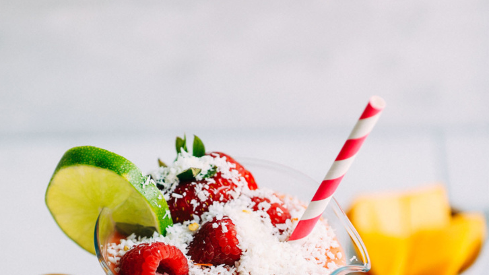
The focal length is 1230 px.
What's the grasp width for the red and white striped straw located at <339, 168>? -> Looks like 0.005 meters.
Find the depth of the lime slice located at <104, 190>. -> Depth: 0.449 meters.
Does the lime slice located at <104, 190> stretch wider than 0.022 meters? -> yes
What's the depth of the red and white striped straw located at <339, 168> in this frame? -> That's 0.428 meters.
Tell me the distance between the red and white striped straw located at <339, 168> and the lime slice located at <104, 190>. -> It's about 0.087 meters.
